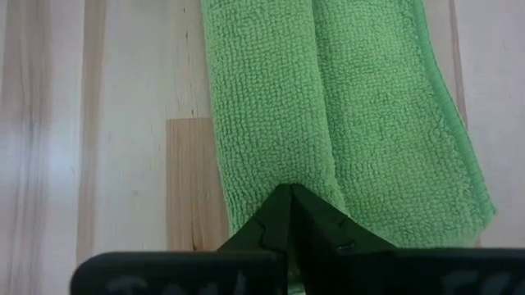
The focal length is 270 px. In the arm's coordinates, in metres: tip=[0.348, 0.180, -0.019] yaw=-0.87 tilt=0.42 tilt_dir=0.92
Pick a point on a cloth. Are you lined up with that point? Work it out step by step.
Cloth: pixel (279, 143)
Going straight down, the gripper lands at: (289, 194)
Gap right in the picture ≈ -0.004 m
Gap up in the picture ≈ 0.020 m
Picture right, in the arm's axes = (cos(yaw), sin(yaw)) = (cos(-0.87), sin(-0.87)) = (0.645, -0.764)
Picture up, in the arm's axes = (-sin(yaw), cos(yaw)) = (0.764, 0.645)
Move = gap right * picture right + gap up * picture up = -0.004 * (0.645, -0.764) + 0.020 * (0.764, 0.645) = (0.013, 0.016) m
New position = tip + move = (0.348, 0.180) + (0.013, 0.016) = (0.361, 0.196) m
Length of the move = sqrt(0.013^2 + 0.016^2) = 0.021 m
Lined up (within 0.02 m)? 0.021 >= 0.02, so no
